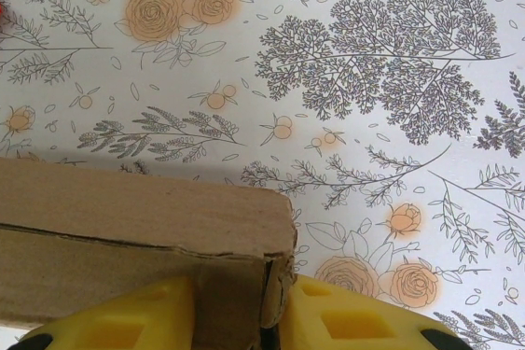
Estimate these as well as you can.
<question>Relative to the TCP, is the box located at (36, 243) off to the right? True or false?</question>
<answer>False</answer>
